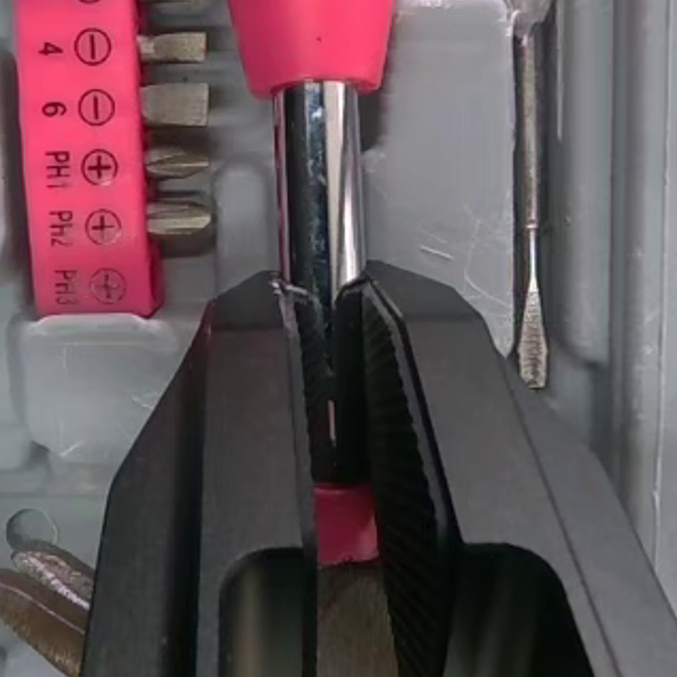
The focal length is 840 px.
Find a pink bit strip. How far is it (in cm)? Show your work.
Position in the image: (84, 135)
Endpoints: (19, 142), (142, 132)
Size in pixels = sqrt((142 - 19)^2 + (142 - 132)^2) = 123 px
Real size ≈ 1.7 cm
Depth = focal length * real size / size in pixels = 840 * 1.7 / 123 = 11.6 cm
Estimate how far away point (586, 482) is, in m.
0.06
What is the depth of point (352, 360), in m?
0.10
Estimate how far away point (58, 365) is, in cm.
11.1
